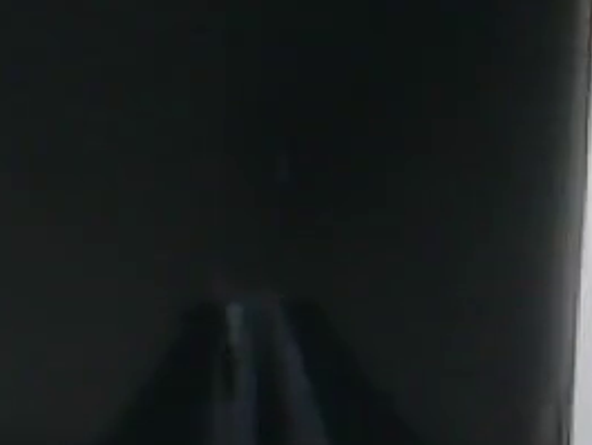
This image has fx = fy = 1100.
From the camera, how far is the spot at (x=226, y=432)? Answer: 8.8 cm
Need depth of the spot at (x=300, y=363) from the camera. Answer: 10.0 cm
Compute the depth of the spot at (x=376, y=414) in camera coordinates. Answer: 9.1 cm
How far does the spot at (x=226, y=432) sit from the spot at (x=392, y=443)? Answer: 1.3 cm
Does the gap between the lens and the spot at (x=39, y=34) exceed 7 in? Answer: No
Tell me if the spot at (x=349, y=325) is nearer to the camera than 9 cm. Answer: No
